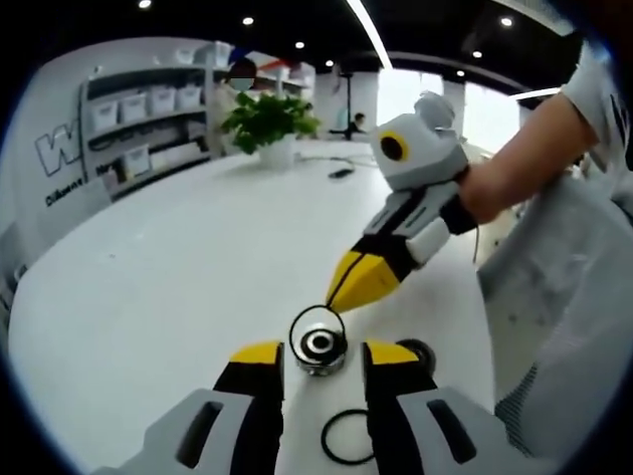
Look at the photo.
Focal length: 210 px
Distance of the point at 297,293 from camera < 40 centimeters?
yes
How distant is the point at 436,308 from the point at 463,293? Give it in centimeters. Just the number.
5.2
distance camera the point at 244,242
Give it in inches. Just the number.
12.3
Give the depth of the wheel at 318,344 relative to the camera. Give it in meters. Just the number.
0.149
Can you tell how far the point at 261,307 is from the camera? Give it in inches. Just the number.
8.0
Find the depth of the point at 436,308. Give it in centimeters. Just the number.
19.3
